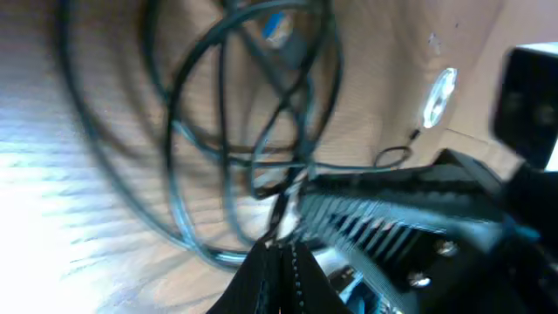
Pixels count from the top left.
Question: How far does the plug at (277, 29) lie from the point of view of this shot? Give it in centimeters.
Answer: approx. 16.5 cm

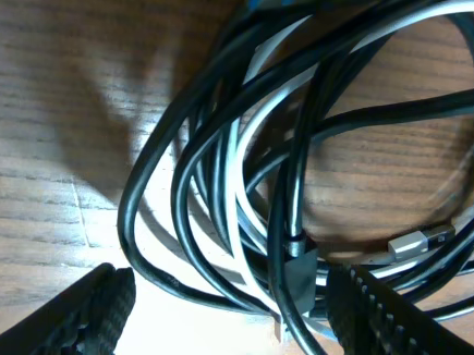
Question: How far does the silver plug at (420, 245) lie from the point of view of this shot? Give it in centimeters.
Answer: approx. 13.7 cm

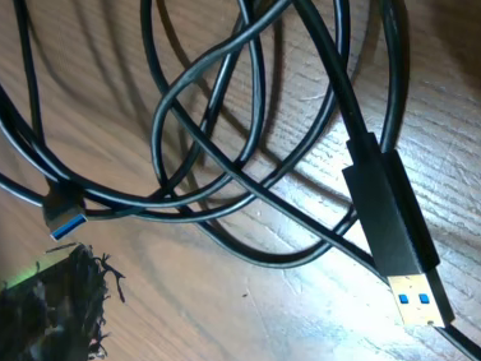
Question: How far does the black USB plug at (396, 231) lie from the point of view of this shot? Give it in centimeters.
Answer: approx. 10.4 cm

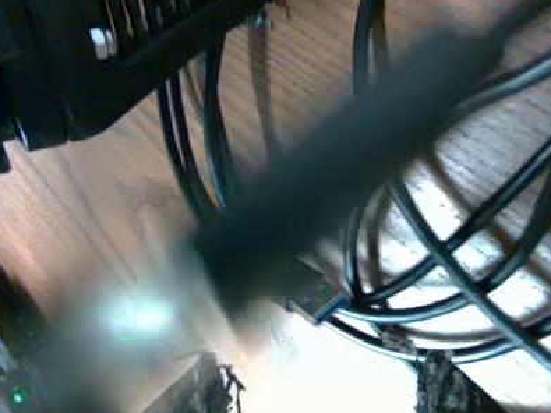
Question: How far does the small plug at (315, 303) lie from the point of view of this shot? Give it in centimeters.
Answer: approx. 16.5 cm

